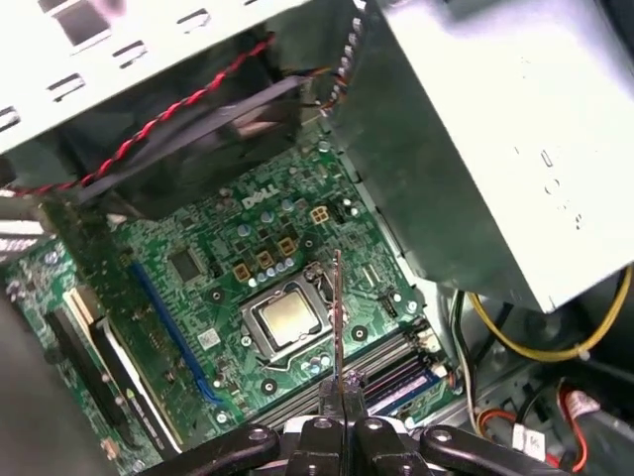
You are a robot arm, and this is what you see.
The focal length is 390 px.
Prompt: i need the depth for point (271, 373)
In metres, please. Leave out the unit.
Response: 0.282

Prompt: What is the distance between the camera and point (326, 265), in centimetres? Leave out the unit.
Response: 28.5

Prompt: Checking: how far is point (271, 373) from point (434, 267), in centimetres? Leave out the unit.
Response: 13.7

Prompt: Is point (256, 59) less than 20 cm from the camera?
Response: Yes.

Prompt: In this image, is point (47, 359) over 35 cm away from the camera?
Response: No.

